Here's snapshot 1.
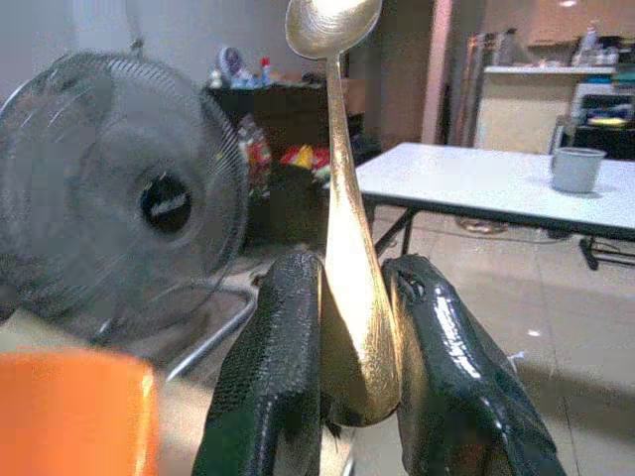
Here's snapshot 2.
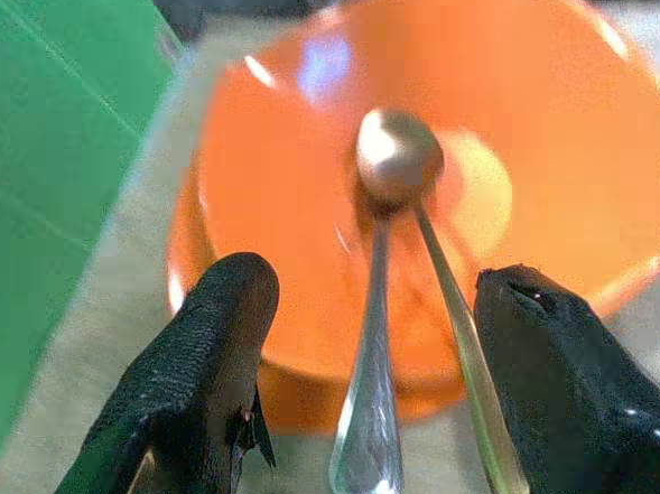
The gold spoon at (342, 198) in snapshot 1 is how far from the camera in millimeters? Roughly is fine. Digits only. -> 112
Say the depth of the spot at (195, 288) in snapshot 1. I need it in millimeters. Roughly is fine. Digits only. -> 776
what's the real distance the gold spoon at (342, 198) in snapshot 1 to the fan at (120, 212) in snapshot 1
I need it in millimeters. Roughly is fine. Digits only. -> 564
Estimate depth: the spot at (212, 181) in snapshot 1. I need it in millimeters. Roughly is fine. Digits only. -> 729
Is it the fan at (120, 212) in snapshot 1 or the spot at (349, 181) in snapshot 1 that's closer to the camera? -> spot at (349, 181) in snapshot 1
